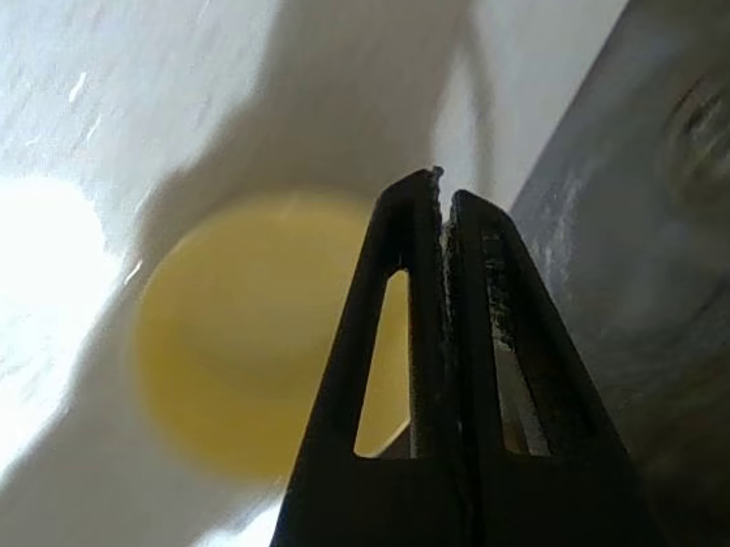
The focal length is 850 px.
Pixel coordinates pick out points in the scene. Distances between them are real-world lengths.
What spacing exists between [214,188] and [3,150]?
0.273ft

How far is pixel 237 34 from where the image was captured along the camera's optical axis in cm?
33.5

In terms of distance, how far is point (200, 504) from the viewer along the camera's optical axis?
0.403 metres

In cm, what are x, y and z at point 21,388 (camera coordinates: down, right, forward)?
(4.9, -14.5, 36.2)

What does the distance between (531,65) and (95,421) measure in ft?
0.806

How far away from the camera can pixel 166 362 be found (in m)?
0.362

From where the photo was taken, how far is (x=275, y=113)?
1.146 feet

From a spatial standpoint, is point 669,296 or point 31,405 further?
point 669,296

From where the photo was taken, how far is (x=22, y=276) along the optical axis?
1.136 feet

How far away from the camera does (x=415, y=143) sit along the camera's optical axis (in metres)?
0.367

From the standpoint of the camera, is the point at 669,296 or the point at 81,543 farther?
the point at 669,296

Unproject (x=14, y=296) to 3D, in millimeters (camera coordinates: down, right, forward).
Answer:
(10, -142, 348)

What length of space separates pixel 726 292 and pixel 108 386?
0.520 metres

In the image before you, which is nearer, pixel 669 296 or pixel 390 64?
pixel 390 64

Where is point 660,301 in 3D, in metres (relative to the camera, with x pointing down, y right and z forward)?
(0.023, 0.236, 0.685)

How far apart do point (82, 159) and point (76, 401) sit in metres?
0.107

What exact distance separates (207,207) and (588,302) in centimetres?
39.6

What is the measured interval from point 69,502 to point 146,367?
0.080m

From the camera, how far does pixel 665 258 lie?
674 millimetres

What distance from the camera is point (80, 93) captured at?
12.98 inches

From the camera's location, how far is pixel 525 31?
36.4 centimetres
